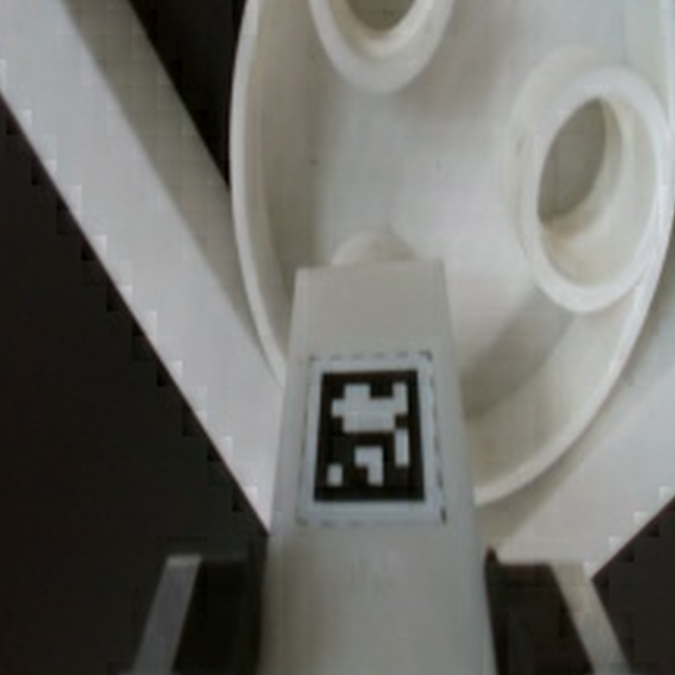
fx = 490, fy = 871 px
| the seat at <353, 180> z distance from camera | 13.9 centimetres. |
| camera depth of point <309, 54> | 13.1 centimetres. |
| foreground pick, point <475, 108> vs point <211, 466> | Point <475, 108>. |
| farther one between point <500, 199> and point <532, 171> | Point <500, 199>. |
| point <218, 255> depth estimate | 13.0 centimetres. |
| dist point <532, 171> to point <211, 466> | 11.5 centimetres. |
| Euclidean point <500, 199>–the seat at <353, 180> | 4.1 centimetres. |
